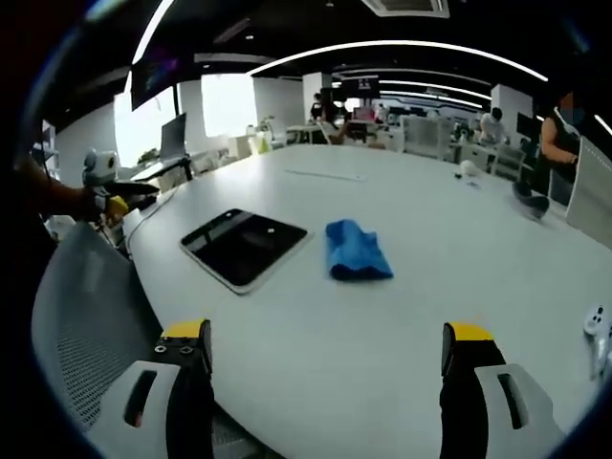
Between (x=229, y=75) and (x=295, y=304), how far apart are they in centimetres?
644.1

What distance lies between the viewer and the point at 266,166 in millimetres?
808

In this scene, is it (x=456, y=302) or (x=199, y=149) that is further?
(x=199, y=149)

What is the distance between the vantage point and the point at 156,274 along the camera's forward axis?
0.265 meters

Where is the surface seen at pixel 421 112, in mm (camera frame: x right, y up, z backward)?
(3276, 3860, -4935)

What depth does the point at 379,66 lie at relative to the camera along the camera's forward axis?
13.742 feet

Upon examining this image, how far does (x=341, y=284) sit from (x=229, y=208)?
0.351m

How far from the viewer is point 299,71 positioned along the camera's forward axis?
16.450ft

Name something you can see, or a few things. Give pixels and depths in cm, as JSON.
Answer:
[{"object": "blue cleaning cloth", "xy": [356, 250], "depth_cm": 26.2}]

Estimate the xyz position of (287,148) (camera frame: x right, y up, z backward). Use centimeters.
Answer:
(-19.3, 54.2, -119.2)

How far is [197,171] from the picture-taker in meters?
2.007

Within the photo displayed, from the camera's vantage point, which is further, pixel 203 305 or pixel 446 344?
pixel 203 305

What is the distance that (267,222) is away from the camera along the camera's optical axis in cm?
38.3

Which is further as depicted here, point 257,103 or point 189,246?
point 257,103

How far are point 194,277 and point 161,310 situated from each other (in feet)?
0.253

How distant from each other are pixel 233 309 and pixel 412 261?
0.252 meters

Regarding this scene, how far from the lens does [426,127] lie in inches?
63.67

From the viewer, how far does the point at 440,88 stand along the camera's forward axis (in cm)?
412.8
